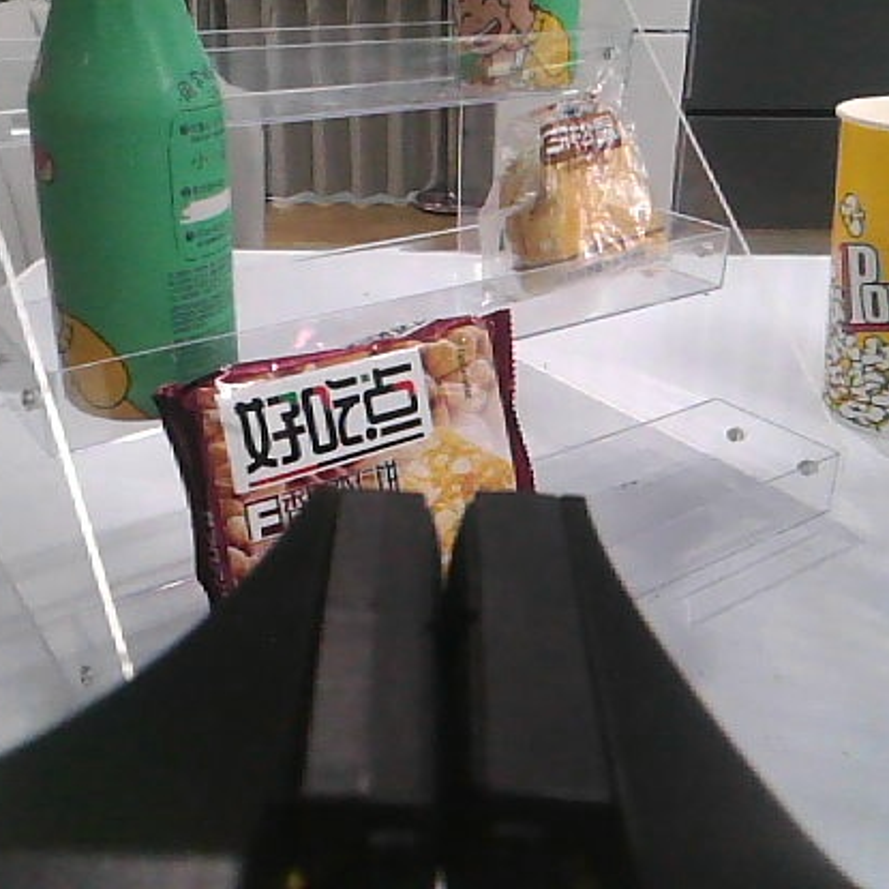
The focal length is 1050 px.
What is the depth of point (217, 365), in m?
0.380
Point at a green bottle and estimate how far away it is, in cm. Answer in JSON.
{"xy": [127, 108], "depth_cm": 34.4}
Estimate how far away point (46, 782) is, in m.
0.064
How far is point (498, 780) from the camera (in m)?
0.070
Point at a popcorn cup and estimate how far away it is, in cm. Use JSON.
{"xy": [887, 358], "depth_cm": 58.4}
